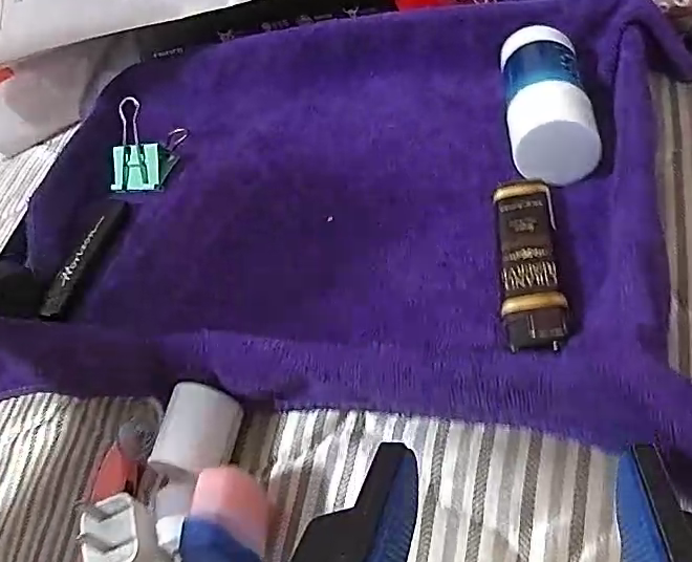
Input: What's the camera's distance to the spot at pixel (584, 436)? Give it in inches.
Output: The depth is 7 in.
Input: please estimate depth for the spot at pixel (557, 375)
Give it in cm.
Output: Estimated at 17 cm.
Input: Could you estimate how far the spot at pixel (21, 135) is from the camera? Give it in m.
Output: 0.48 m or so.
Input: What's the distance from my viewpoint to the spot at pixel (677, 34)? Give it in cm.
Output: 26 cm or so.
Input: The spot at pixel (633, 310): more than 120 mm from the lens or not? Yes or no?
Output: Yes
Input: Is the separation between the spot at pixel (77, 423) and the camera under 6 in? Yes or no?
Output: No
